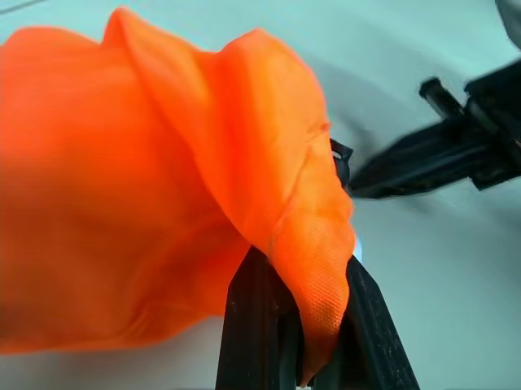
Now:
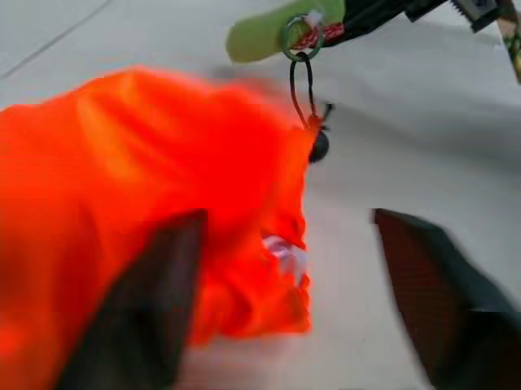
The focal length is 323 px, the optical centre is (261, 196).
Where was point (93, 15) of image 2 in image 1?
out of view
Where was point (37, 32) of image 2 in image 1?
out of view
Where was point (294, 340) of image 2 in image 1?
hidden
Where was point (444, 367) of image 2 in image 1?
on the gripper
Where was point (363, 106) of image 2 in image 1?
hidden
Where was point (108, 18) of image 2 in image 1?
out of view
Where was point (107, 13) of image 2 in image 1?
out of view
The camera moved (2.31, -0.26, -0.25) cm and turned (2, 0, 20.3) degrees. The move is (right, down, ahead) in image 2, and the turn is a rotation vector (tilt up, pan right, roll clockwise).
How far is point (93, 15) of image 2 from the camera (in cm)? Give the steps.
Same point in image 1: out of view, so can't triangulate
Depth: about 28.2 cm
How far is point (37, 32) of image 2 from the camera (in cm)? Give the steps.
Same point in image 1: out of view, so can't triangulate
Depth: about 25.6 cm
